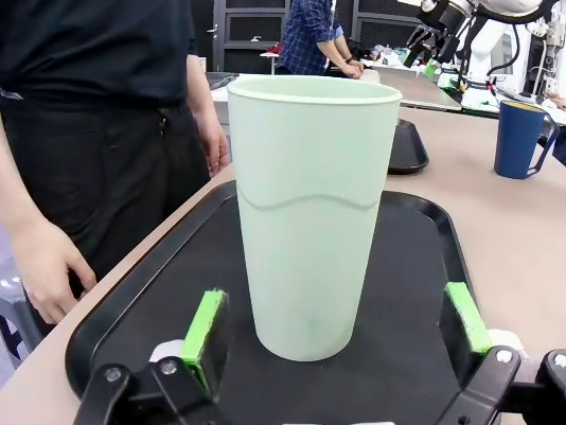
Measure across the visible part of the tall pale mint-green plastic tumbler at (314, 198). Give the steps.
Physical span ~ 16.9 cm
Edges: (314, 77), (314, 359)
Span in the image = 359 - 77 = 282 px
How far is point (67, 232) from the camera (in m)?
0.377
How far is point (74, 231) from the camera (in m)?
0.381
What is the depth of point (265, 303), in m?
0.205
